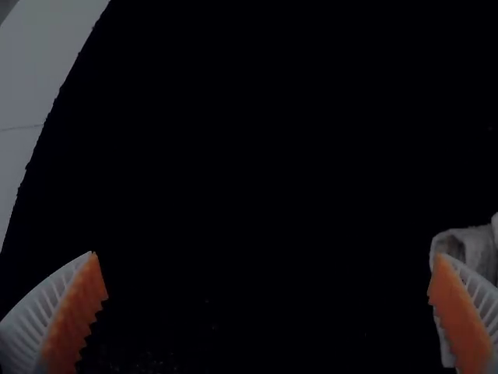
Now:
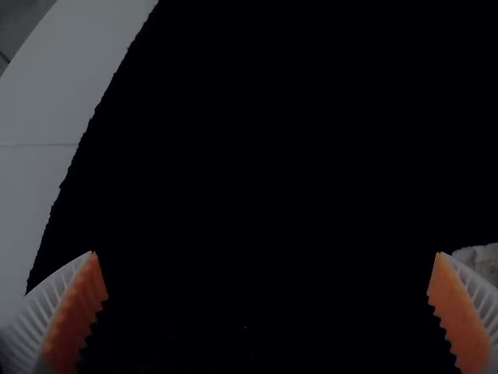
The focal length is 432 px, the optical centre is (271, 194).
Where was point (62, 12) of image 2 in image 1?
out of view
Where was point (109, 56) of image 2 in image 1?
[75, 36]
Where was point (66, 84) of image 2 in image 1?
[34, 67]
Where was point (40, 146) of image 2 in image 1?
[9, 130]
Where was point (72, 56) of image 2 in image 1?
[41, 40]
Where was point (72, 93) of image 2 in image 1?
[40, 76]
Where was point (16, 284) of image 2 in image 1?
out of view
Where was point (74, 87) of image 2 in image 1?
[41, 69]
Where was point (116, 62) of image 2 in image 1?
[82, 42]
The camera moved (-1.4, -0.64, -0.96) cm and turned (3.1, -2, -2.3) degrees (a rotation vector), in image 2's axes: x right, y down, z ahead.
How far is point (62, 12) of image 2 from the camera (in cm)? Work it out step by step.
Match in image 1: out of view, so can't triangulate
Depth by eye ≈ 46.0 cm
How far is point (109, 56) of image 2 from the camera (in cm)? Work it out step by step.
Match in image 1: (75, 36)
Lens distortion: too large to triangulate
Depth by eye ≈ 38.2 cm
